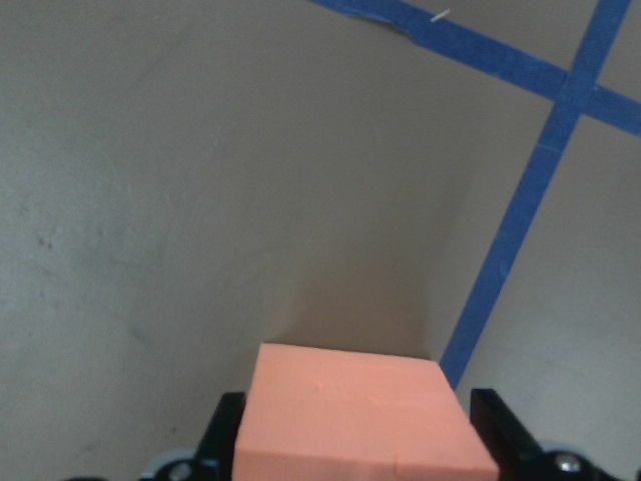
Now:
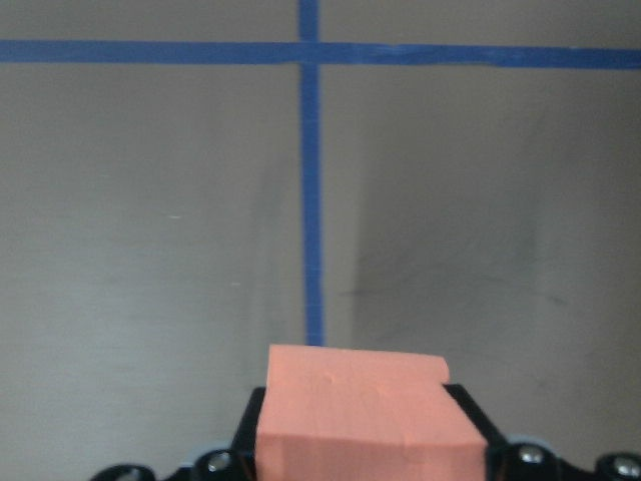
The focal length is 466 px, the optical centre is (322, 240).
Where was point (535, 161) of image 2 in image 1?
[156, 110]
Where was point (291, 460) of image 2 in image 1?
moved
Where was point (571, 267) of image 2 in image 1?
[182, 293]
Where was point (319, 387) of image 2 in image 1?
moved
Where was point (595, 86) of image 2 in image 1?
[281, 23]
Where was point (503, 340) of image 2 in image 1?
[54, 367]
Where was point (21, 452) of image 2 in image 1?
out of view
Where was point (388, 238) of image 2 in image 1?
out of view
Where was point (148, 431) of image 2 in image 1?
out of view
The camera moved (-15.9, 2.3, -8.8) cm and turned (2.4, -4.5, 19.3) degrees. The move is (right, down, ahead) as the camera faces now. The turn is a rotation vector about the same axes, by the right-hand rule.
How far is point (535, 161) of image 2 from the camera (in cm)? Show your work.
Match in image 1: (156, 110)
Lens distortion: small
With the camera's turn undone = (156, 110) rotated by (-2.4, 4.5, -19.3) degrees = (168, 187)
Parallax in x = 168 - 535 = -367 px
Pixels from centre = 168 - 322 = -154 px
Depth = (focal length × move right - pixels from centre × move ahead) / parallax = (466 × (-15.9) - (-154) × (-8.8)) / (-367) = (-7409.4 - 1355.2) / (-367) = -8764.6 / (-367) = 23.9 cm
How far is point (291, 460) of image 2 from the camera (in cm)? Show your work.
Match in image 1: it moved, so can't triangulate
Depth by eye ≈ 11.0 cm
